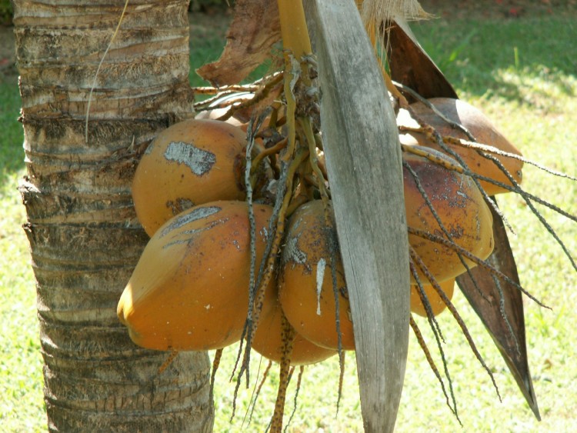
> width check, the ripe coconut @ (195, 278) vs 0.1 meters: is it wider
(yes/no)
Yes.
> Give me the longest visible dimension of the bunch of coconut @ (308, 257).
Approximately 0.52 meters.
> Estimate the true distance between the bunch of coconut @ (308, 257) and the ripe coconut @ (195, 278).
Approximately 0.15 meters.
